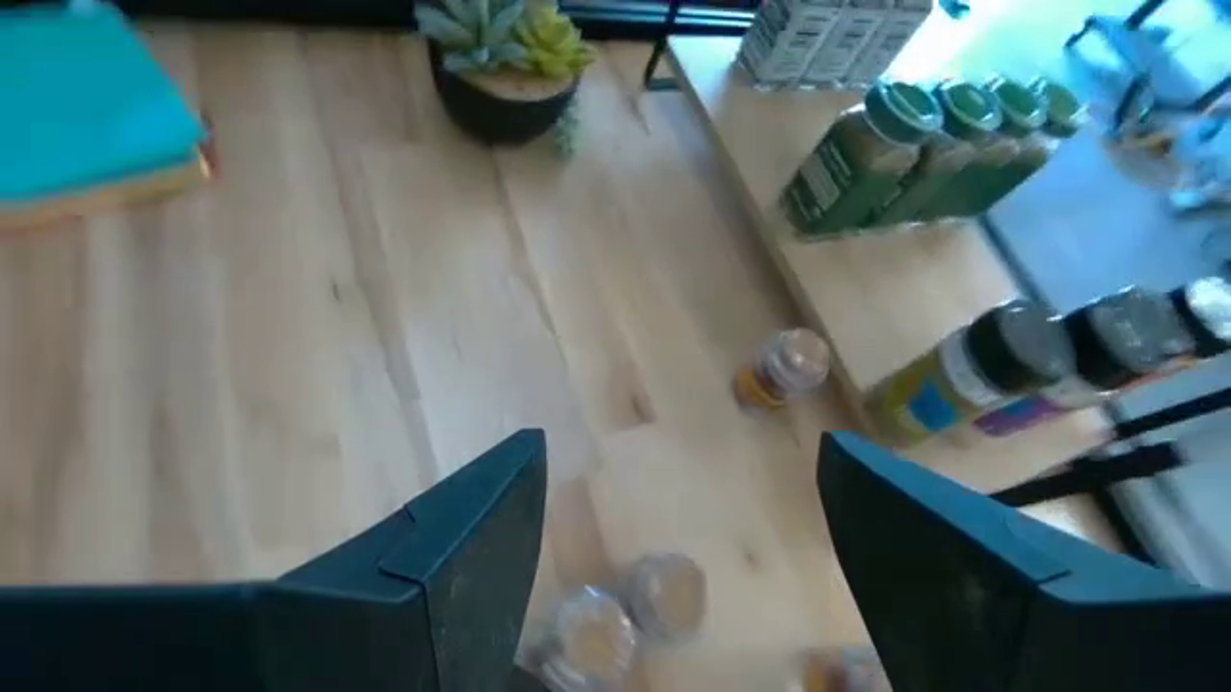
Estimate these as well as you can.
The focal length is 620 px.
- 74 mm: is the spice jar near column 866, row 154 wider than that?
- Nope
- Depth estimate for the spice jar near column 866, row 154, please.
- 362 mm
